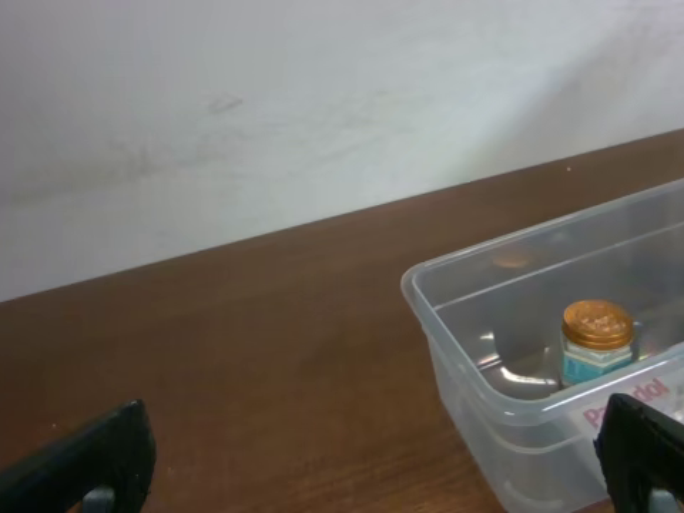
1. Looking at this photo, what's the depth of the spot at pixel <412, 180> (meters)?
It's 0.629m away.
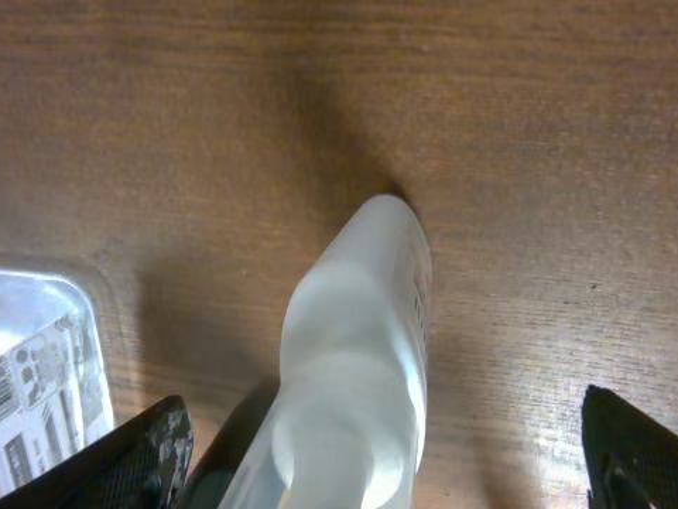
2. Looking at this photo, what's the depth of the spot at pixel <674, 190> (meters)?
It's 0.159m away.
